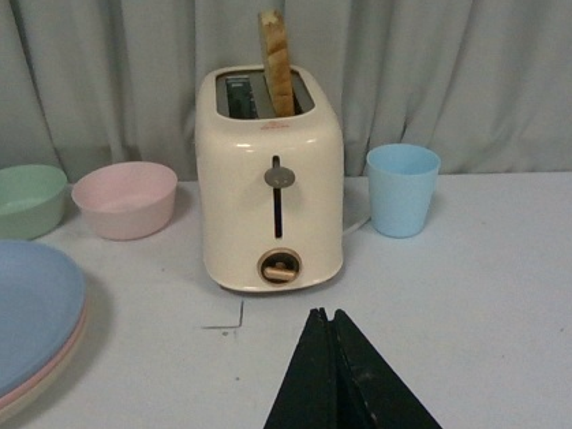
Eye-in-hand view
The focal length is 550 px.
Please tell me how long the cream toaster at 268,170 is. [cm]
18.1 cm

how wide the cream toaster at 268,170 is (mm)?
123 mm

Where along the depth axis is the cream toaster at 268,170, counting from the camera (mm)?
428 mm

